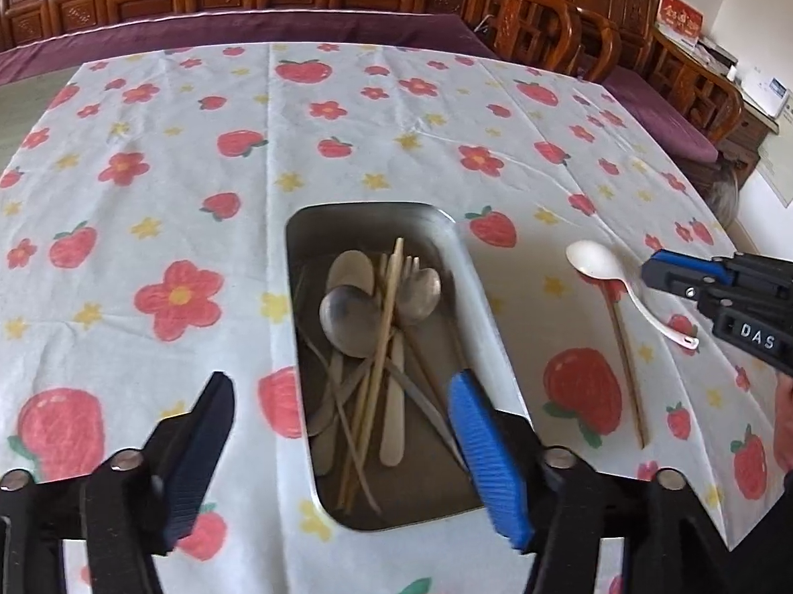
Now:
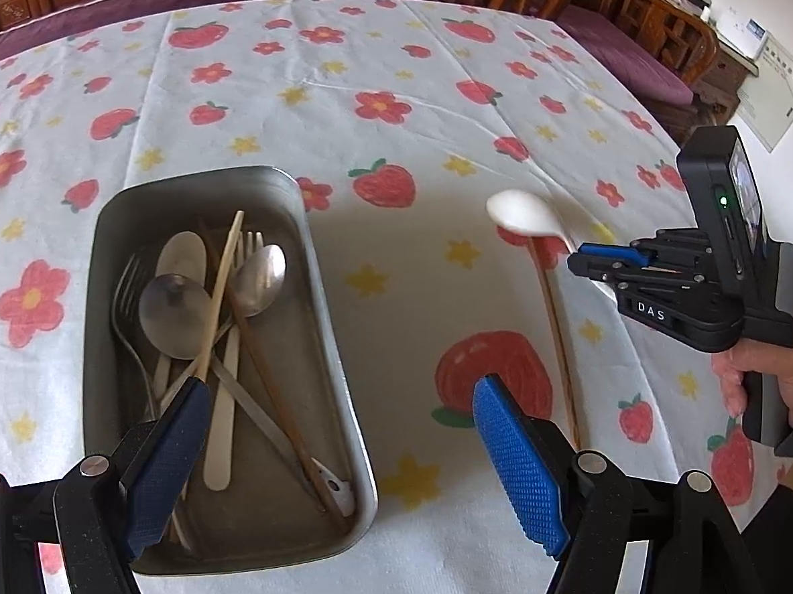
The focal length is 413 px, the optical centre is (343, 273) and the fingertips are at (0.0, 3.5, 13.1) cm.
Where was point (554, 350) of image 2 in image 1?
[621, 365]
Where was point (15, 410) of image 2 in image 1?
[167, 400]
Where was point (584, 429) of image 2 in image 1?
[645, 426]
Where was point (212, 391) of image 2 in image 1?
[385, 384]
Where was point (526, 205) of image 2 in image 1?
[597, 253]
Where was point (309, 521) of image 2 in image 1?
[461, 491]
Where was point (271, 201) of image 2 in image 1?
[420, 233]
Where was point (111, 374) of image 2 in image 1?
[300, 367]
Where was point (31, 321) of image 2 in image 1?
[182, 316]
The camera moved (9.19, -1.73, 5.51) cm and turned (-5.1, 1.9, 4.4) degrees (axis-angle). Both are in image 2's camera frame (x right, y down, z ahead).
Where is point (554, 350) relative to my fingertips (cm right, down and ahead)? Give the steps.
Match in image 1: (621, 365)
Lens distortion: too large to triangulate
Depth ≈ 24.6 cm
Right of the camera ≈ 14.0 cm
Down from the camera ≈ 5.1 cm
Offset = (right, down, depth) − fingertips = (14.0, 5.1, 24.6) − (0.0, 3.5, 13.1) = (14.0, 1.6, 11.5) cm
Between the fingers? no
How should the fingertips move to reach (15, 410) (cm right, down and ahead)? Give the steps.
Match in image 1: (167, 400)
Lens distortion: too large to triangulate
Depth ≈ 19.0 cm
Right of the camera ≈ -20.9 cm
Down from the camera ≈ 8.7 cm
Offset = (right, down, depth) − fingertips = (-20.9, 8.7, 19.0) − (0.0, 3.5, 13.1) = (-20.9, 5.2, 5.9) cm
Between the fingers? no
